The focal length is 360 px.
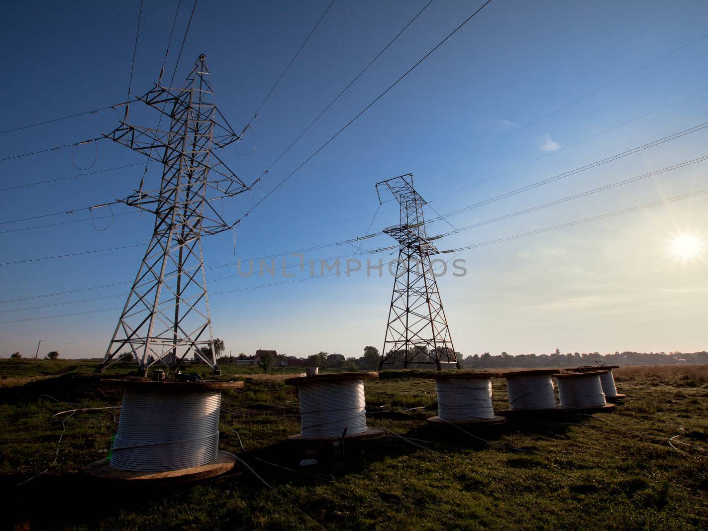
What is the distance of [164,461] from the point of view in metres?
5.07

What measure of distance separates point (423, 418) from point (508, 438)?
2768 millimetres

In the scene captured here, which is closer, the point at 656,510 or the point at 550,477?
the point at 656,510

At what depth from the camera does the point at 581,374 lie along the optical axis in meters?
11.3

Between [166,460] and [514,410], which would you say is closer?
[166,460]

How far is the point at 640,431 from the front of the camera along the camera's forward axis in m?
8.88

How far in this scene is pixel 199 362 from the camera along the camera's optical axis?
1488 cm

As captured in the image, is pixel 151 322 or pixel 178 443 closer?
pixel 178 443

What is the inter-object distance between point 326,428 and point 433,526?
3.09 m

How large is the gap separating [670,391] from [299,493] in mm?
19959

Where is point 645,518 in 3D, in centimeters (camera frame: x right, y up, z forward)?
(347, -303, 433)

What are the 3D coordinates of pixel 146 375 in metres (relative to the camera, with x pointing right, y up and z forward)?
(-6.38, -3.41, 10.97)

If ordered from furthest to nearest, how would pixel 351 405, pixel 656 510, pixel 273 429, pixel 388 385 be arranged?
pixel 388 385 → pixel 273 429 → pixel 351 405 → pixel 656 510

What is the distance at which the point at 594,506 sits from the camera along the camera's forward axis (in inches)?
185

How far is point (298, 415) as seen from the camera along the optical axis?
10372 millimetres

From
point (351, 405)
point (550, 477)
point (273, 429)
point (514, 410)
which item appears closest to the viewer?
point (550, 477)

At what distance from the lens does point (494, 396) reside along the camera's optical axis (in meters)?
15.7

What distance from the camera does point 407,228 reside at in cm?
2901

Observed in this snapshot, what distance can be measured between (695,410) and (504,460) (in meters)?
10.2

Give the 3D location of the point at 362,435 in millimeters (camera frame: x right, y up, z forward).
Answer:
(164, -3183, 6698)

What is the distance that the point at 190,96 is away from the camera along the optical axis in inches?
588

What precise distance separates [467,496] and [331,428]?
2730 mm

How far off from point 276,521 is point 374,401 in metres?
9.37
